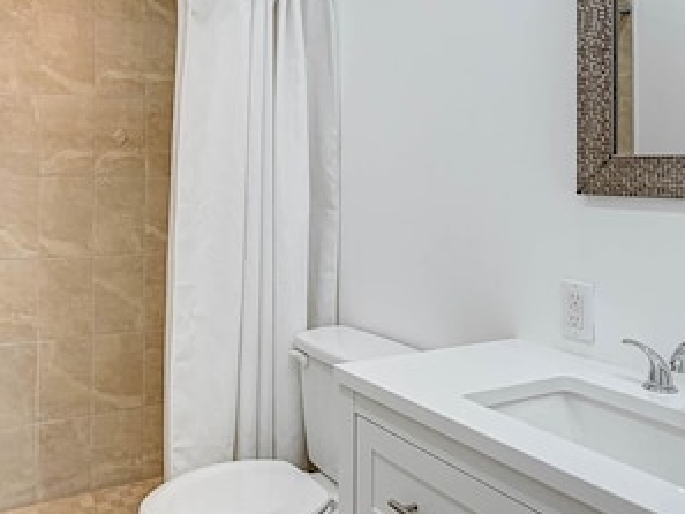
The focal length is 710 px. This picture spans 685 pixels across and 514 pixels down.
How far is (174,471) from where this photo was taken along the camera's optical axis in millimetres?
2066

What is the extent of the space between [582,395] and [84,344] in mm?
1928

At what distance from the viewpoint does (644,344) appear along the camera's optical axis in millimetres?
1431

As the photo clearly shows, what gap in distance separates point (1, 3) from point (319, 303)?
1573 millimetres

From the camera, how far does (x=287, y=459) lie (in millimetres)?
2250

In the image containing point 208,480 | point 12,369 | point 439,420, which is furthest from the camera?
point 12,369

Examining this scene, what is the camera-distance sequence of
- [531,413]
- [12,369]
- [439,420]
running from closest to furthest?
[439,420] < [531,413] < [12,369]

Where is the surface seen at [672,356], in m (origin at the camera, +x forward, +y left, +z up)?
(1.34, -0.56, -0.16)

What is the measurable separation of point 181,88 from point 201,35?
0.56ft

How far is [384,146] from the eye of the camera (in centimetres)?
208

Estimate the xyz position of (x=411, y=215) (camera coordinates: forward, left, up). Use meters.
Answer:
(1.99, -0.18, 0.12)

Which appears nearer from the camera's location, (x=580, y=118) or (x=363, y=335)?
(x=580, y=118)

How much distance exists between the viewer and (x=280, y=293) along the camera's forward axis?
2.18 m

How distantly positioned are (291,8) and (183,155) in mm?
578

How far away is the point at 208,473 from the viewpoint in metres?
1.93

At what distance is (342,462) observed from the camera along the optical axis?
1.44 m

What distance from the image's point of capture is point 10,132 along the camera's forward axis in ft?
7.99

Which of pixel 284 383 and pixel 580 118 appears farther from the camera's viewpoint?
pixel 284 383

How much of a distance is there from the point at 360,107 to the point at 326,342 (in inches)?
28.2

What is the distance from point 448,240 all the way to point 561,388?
1.79 ft

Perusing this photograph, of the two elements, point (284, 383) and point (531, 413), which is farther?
point (284, 383)

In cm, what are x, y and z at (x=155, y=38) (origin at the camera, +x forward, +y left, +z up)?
(272, 76, 89)

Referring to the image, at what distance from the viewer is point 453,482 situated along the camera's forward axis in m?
1.18
